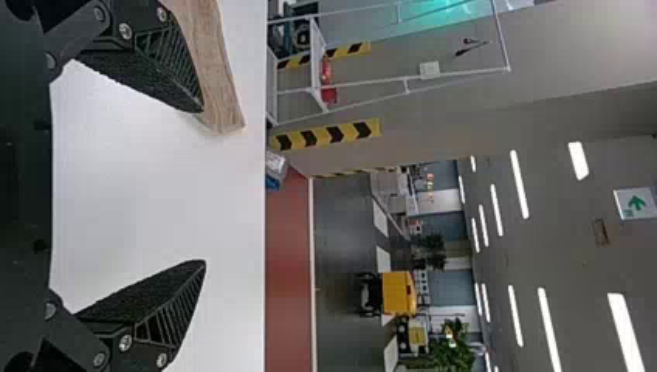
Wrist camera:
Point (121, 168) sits 29 centimeters from the camera.
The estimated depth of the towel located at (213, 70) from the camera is 41 centimeters.
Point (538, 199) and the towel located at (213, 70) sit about 574 centimeters from each other.
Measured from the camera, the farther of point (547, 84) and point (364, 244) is point (364, 244).
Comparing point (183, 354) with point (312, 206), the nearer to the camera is point (183, 354).
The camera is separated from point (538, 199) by 511 centimeters.
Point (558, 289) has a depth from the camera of 471 centimeters.
